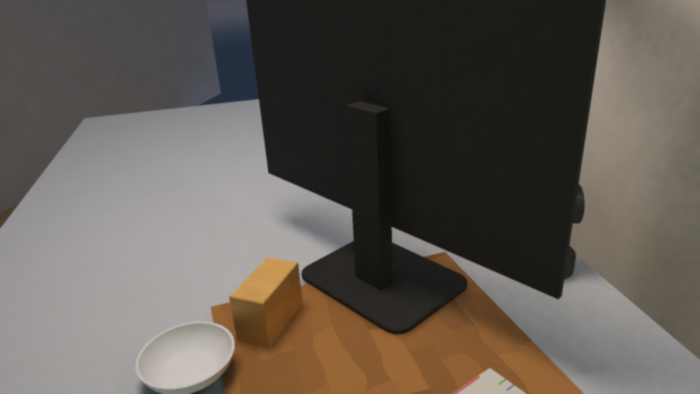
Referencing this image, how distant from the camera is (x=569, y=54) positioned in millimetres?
489

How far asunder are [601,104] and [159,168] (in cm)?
98.5

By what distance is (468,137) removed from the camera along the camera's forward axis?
1.983 feet

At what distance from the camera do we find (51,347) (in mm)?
723

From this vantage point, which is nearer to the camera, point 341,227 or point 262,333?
point 262,333

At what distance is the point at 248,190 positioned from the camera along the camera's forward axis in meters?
1.16

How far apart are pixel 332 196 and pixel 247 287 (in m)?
0.21

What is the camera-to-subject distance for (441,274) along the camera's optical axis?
0.81 metres

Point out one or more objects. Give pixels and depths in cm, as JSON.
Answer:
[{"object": "block", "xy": [266, 301], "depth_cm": 67.3}, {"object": "monitor", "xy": [430, 137], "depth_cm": 64.7}, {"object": "bowl", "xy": [185, 357], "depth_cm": 68.2}]

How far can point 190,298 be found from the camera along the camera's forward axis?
0.81 metres

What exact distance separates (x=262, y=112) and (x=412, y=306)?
0.41 m

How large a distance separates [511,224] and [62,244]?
2.661 feet

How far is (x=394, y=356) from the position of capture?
672 millimetres

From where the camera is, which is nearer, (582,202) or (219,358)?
(219,358)

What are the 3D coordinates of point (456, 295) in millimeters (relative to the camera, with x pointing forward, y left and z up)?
(770, -155, -142)

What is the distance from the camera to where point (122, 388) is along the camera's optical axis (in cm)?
64.8

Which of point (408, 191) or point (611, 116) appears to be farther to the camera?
point (611, 116)

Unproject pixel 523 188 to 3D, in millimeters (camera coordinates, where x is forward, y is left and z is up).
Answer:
(573, -188, 9)
